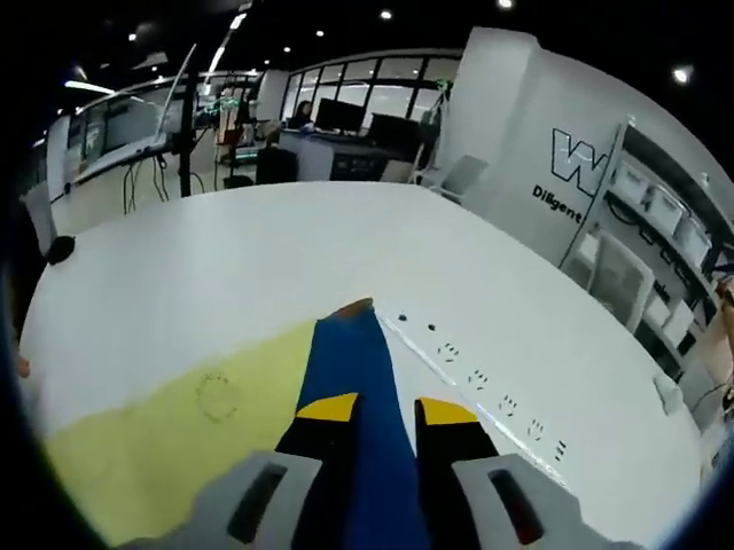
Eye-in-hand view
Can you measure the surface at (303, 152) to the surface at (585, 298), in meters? 2.34 m
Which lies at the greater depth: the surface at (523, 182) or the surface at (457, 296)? the surface at (523, 182)
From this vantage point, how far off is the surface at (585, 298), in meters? 0.48 m
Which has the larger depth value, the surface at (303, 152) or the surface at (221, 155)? the surface at (221, 155)
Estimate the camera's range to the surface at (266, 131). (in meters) 3.70 m
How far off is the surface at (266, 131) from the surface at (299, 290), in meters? 5.12 m
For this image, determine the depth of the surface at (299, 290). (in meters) 0.25 m
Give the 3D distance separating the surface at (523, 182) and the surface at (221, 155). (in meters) 4.96 m
